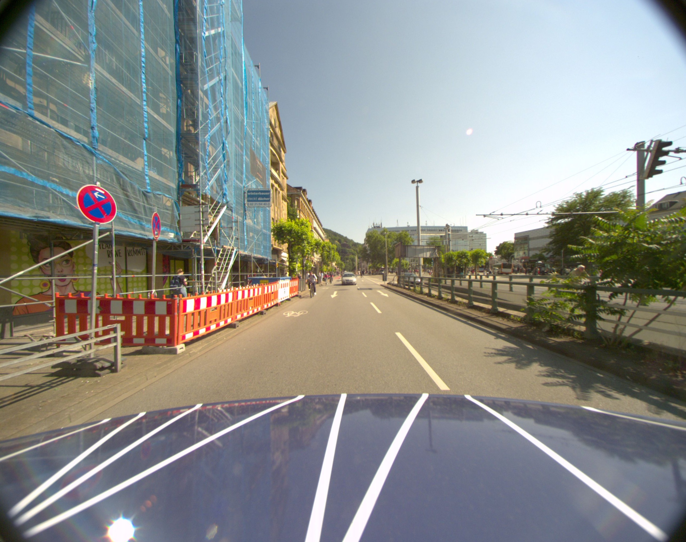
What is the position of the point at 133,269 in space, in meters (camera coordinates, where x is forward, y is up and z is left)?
(9.38, 0.17, 8.21)

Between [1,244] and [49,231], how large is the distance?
6.44 feet

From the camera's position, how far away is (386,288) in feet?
73.6

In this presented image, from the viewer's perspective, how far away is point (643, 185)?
1638cm

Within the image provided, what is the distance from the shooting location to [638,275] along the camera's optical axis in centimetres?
417

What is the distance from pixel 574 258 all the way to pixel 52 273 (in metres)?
12.9

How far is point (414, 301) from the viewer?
1253cm

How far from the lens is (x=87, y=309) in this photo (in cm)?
442

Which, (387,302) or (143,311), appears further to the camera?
(387,302)

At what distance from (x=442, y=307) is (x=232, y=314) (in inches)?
312

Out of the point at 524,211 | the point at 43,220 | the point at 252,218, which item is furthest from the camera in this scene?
the point at 524,211

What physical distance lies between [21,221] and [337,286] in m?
22.9

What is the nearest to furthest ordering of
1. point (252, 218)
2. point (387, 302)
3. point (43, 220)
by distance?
point (43, 220), point (387, 302), point (252, 218)

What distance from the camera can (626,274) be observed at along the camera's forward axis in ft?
14.5

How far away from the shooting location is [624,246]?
462 centimetres

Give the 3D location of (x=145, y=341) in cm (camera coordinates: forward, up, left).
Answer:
(508, -143, 419)

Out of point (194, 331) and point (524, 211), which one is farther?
point (524, 211)

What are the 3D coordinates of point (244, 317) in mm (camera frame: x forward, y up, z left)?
(7498, -1356, 3106)

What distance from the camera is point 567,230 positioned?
4411 centimetres

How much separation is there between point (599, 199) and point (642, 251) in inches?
2206

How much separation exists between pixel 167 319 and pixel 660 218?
8.92 meters

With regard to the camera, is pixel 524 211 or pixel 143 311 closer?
pixel 143 311

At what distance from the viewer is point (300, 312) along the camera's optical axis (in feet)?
34.5
